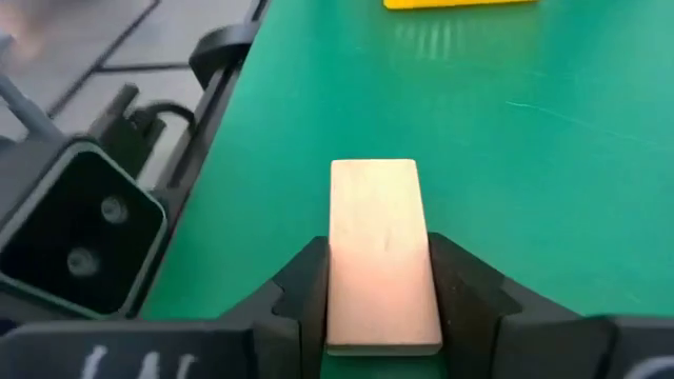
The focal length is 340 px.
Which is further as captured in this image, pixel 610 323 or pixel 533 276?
pixel 533 276

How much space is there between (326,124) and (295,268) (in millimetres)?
86

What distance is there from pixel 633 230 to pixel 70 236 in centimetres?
16.8

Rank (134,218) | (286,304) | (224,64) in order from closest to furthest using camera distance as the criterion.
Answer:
(286,304) < (134,218) < (224,64)

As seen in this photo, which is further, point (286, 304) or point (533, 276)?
point (533, 276)

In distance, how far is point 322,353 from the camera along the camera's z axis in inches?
3.74

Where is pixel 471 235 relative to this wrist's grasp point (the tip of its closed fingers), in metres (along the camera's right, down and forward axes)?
(0.033, -0.004, 0.002)

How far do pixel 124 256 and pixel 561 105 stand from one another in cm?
17.5

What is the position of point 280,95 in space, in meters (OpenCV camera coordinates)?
(-0.029, -0.047, 0.167)

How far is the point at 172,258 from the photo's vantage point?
0.119 meters

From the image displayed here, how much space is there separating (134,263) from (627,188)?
168 mm

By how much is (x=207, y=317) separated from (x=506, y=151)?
121 millimetres

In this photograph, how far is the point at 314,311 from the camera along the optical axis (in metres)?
0.075

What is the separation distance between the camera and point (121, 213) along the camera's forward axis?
108 mm

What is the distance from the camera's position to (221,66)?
202mm

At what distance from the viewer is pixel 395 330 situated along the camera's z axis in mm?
84

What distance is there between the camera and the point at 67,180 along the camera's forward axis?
0.092 meters

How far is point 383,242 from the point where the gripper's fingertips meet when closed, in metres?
0.014

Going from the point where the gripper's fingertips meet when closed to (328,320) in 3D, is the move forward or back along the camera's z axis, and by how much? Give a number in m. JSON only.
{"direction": "back", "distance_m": 0.023}

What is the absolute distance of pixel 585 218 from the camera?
0.110 metres

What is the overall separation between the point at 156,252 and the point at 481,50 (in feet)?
0.563

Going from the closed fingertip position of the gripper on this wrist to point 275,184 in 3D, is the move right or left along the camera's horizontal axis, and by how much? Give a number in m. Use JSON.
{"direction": "left", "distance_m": 0.036}

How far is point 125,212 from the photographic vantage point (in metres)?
0.110

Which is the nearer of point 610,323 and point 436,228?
point 610,323

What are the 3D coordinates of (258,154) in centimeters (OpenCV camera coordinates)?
(-3.4, -1.6, 14.5)

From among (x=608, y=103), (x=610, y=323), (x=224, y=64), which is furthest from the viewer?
(x=224, y=64)

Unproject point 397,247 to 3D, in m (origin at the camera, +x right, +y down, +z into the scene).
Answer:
(0.016, 0.016, 0.095)
